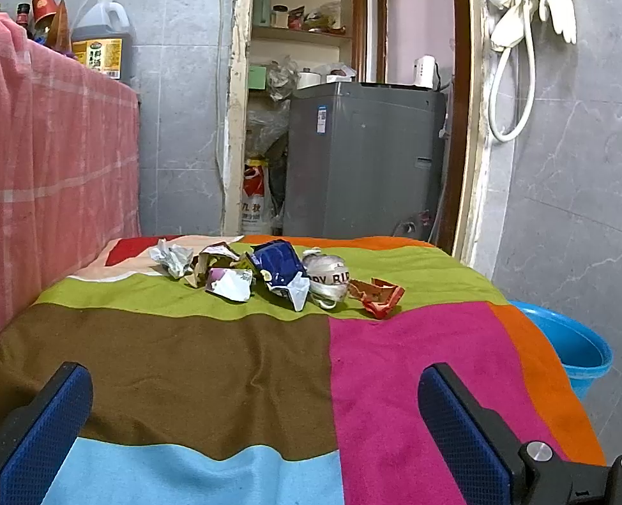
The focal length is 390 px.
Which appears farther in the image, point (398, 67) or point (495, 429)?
point (398, 67)

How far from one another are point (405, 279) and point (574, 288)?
0.73 metres

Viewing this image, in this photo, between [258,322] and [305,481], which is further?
[258,322]

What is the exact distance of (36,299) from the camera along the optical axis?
0.919 ft

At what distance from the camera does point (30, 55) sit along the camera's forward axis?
8.71 inches

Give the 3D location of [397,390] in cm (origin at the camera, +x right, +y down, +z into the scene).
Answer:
(6.2, 9.4, 25.4)

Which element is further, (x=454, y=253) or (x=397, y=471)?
(x=454, y=253)

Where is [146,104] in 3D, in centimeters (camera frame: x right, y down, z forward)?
(-36.7, -34.4, 79.5)

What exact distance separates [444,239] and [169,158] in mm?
883

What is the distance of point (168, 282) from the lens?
35.7 centimetres

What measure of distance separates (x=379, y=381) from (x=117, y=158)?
0.54 metres

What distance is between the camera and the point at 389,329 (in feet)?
1.10

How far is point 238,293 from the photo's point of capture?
1.127 ft

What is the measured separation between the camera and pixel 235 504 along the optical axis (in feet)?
0.50

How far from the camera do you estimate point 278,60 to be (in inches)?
81.29

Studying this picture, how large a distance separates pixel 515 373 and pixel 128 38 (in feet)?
2.96

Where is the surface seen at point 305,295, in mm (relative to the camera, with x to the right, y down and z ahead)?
(-5, 39, 358)

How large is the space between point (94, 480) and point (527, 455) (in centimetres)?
18.8

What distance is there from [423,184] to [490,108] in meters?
0.56

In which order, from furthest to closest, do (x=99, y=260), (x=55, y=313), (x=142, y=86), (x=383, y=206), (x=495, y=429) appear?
(x=383, y=206) → (x=142, y=86) → (x=99, y=260) → (x=55, y=313) → (x=495, y=429)

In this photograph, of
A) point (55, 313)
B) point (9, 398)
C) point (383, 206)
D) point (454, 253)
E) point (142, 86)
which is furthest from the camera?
point (383, 206)

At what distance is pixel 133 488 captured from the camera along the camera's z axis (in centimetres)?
15.3

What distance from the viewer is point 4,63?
0.18m
